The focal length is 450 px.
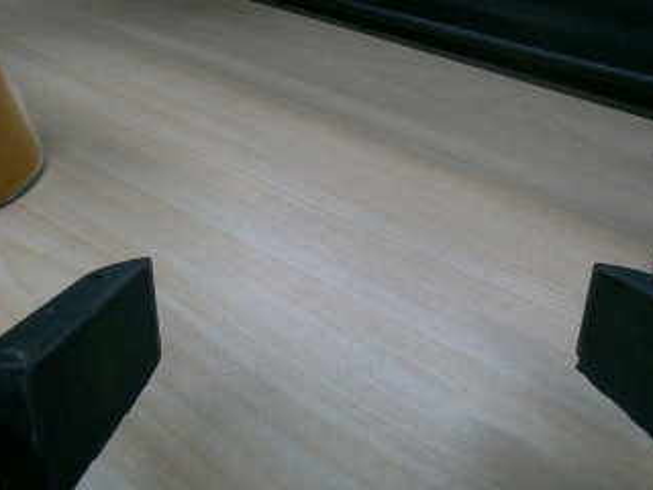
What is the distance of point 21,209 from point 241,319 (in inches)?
3.93

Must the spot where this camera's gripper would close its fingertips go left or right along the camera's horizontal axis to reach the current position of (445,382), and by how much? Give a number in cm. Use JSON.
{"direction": "right", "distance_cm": 2.5}

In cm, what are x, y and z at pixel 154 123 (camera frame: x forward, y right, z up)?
(21.1, -8.2, 5.8)

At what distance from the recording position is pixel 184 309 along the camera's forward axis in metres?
0.139

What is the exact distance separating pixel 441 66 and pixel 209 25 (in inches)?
6.21

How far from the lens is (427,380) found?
0.417 feet

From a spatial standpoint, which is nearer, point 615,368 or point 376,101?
point 615,368

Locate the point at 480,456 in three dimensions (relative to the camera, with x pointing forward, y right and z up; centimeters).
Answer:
(11.3, 3.9, -5.4)

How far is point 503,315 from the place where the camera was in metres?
0.145

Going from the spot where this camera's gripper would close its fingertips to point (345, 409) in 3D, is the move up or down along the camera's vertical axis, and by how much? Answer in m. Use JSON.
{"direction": "down", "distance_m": 0.038}

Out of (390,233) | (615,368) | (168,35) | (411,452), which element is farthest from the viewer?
(168,35)

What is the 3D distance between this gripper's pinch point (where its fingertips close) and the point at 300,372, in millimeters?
37

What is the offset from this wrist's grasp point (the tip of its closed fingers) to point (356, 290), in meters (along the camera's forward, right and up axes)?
(0.036, 0.001, -0.009)

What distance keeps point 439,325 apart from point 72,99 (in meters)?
0.208

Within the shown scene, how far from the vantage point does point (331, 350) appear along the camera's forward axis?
132mm

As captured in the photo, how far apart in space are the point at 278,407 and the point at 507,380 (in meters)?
0.066

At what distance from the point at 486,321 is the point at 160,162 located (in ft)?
0.476

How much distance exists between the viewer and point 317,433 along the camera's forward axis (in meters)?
0.115

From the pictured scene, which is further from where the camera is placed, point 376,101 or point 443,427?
point 376,101

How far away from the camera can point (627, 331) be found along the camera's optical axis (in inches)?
3.03

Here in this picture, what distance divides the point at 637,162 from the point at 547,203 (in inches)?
2.66

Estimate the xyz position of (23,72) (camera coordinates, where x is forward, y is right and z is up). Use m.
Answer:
(0.238, -0.163, 0.093)

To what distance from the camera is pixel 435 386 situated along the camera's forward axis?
0.413 feet

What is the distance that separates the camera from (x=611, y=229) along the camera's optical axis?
6.98 inches

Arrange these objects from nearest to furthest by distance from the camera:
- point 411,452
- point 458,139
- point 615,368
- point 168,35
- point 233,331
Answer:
point 615,368 → point 411,452 → point 233,331 → point 458,139 → point 168,35

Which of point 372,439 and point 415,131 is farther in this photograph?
point 415,131

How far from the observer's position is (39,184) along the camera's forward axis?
176 mm
